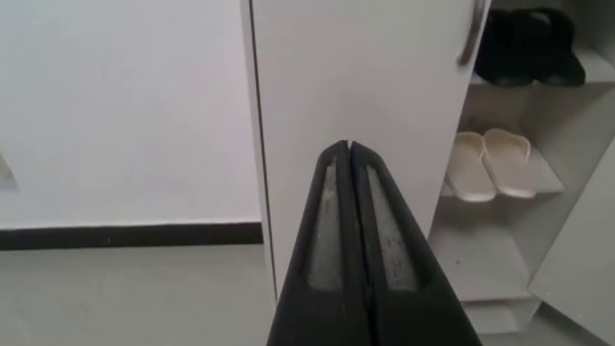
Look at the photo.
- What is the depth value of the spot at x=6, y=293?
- 89.8 centimeters.
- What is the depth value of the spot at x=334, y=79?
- 45.0 centimeters.
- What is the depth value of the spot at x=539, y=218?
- 74.2 centimeters.
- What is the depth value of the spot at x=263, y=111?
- 46.8 centimeters.
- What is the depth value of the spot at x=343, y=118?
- 48.3 centimeters.
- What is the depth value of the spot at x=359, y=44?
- 42.7 centimeters.
